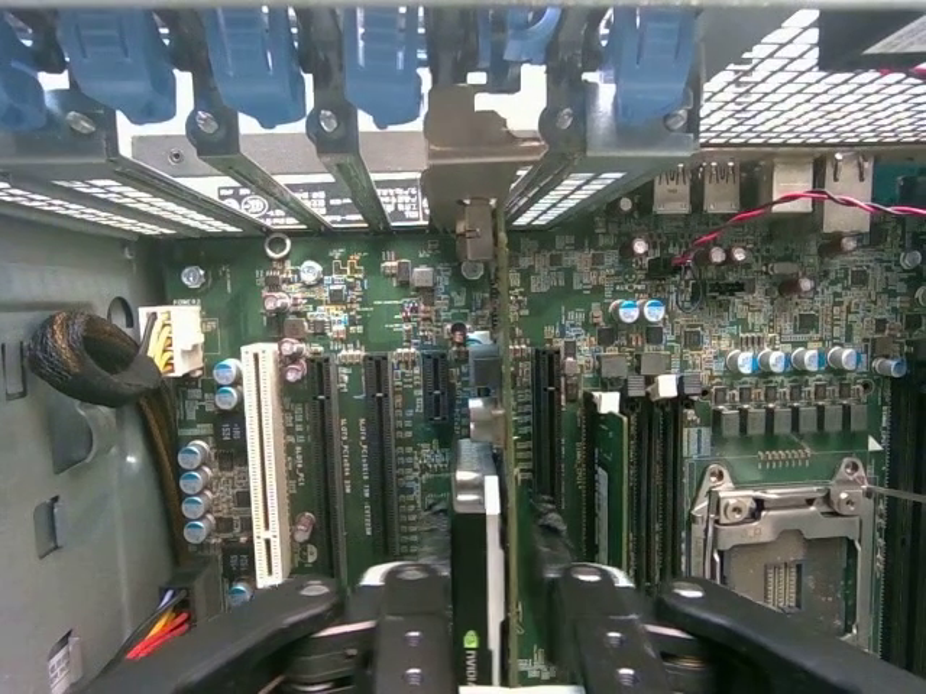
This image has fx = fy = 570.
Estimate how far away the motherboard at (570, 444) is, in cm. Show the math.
Actual size ≈ 26.9 cm
Opposite edges: (180, 476), (886, 419)
Size in pixels = √((886 − 180)² + (476 − 419)²) = 708 px
Depth = focal length × actual size / size in pixels = 570 × 26.9 / 708 = 21.7 cm
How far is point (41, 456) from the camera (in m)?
0.15
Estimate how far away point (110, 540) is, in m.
0.17
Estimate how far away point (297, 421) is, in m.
0.21
